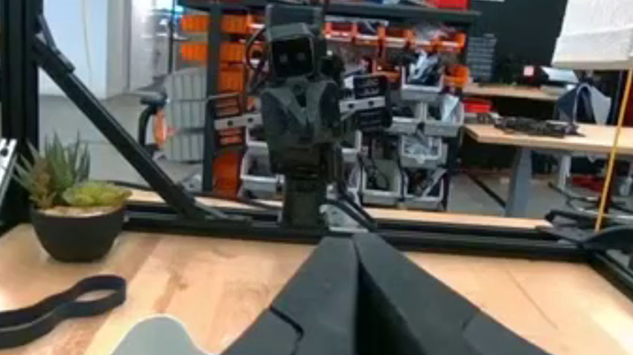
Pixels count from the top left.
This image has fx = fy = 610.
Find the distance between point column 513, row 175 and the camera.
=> 264.9 centimeters
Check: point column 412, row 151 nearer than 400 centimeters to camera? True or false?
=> true
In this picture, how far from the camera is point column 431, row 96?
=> 219.9 centimeters
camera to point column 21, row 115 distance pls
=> 71.4 centimeters
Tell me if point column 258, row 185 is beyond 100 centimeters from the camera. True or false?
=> true
